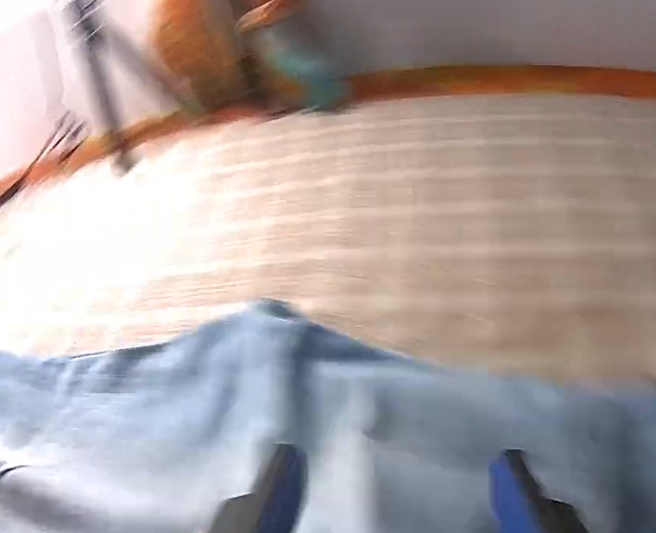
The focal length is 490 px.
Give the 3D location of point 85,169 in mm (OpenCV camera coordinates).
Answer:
(-285, -120, 516)

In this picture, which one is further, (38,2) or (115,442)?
(38,2)

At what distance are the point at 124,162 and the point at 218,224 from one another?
0.205 m

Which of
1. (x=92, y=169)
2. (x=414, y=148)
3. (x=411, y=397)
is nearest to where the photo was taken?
(x=411, y=397)

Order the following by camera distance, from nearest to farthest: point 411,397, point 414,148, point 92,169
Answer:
1. point 411,397
2. point 414,148
3. point 92,169

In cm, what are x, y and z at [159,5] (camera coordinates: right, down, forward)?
(-18.6, -28.0, 44.7)

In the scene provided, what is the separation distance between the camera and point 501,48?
457 mm

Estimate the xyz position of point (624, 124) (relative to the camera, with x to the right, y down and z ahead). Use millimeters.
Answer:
(238, -126, 337)

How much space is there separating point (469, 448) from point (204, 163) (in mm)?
346

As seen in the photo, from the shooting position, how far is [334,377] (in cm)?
22.4

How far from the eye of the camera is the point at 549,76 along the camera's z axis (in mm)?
433

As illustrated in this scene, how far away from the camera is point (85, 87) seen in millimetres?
547

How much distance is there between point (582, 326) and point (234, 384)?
0.178m

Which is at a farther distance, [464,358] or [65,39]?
[65,39]

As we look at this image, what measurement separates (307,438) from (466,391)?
75mm

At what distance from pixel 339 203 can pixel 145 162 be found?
24.7 cm

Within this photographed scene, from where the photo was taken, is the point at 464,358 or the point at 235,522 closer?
the point at 235,522

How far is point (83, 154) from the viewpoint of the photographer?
0.552 metres

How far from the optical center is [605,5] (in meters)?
0.388

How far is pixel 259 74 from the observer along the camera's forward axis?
460 mm

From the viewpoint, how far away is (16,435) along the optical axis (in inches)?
10.61

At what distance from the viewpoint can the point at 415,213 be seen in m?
0.307

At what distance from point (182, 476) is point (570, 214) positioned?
0.270 meters
